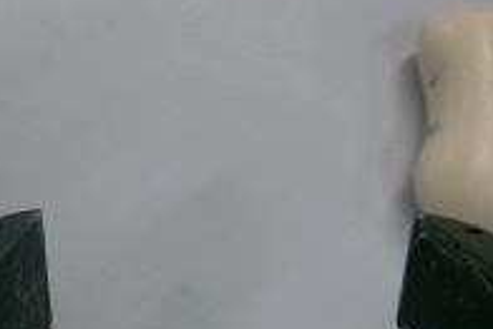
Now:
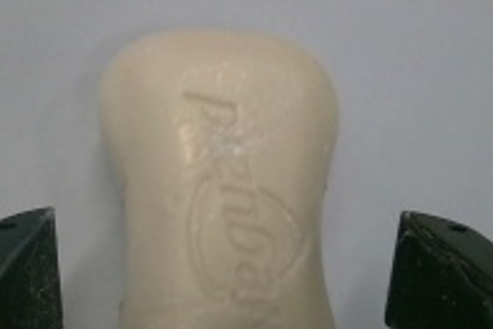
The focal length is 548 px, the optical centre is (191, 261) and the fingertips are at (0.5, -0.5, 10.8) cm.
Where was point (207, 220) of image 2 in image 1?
out of view
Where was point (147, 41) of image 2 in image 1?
[456, 4]
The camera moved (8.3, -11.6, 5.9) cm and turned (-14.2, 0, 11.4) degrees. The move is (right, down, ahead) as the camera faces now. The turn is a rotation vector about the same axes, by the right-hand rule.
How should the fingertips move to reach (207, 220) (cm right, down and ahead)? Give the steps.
In image 1: out of view, so can't triangulate
Depth by eye ≈ 10.2 cm
Right of the camera = (x − centre x) × depth ÷ focal length = (207 − 191) × 10.2 ÷ 548 = 0.3 cm
Down from the camera = (y − centre y) × depth ÷ focal length = (220 − 261) × 10.2 ÷ 548 = -0.8 cm
From the fingertips = (right, down, depth) − fingertips = (0.3, -0.8, 10.2) − (0.5, -0.5, 10.8) = (-0.2, -0.3, -0.6) cm
Between the fingers? yes
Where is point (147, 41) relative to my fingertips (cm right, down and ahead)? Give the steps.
In image 1: (456, 4)
Lens distortion: small
Corrected for the turn = (456, 4) rotated by (14.2, 0, -11.4) degrees = (424, -248)
Shift in y = -248 − 41 = -289 px
Pixels from centre = -248 − 261 = -509 px
Depth = (focal length × move down − pixels from centre × move ahead) ÷ shift = (548 × (-11.6) − (-509) × 5.9) ÷ (-289) = (-6356.8 − (-3003.1)) ÷ (-289) = -3353.7 ÷ (-289) = 11.6 cm
Right of the camera = (x − centre x) × depth ÷ focal length = (147 − 191) × 11.6 ÷ 548 = -0.9 cm
Down from the camera = (y − centre y) × depth ÷ focal length = (41 − 261) × 11.6 ÷ 548 = -4.7 cm
From the fingertips = (right, down, depth) − fingertips = (-0.9, -4.7, 11.6) − (0.5, -0.5, 10.8) = (-1.4, -4.2, 0.8) cm
Between the fingers? no
